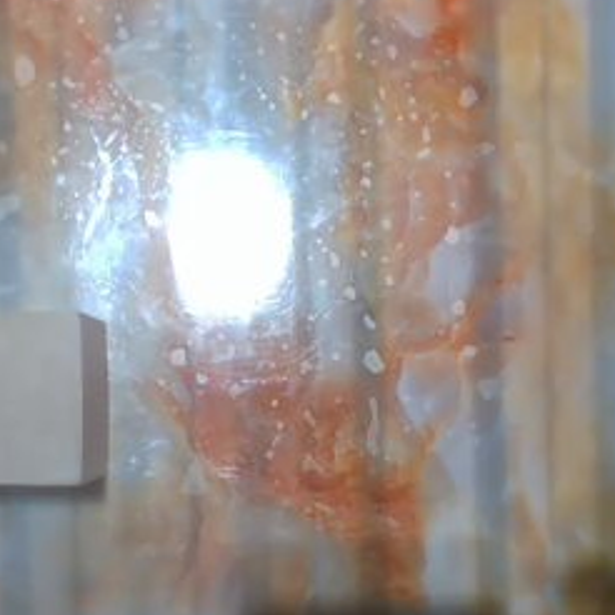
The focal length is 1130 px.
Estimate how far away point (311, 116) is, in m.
0.425
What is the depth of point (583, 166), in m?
0.425
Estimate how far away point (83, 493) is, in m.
0.428
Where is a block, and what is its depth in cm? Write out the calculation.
Location: (6, 371)
Edges: (6, 313), (6, 483)
Size in the image = 483 - 313 = 170 px
Physical size ≈ 5.5 cm
Depth = focal length * physical size / size in the image = 1130 * 5.5 / 170 = 36.6 cm
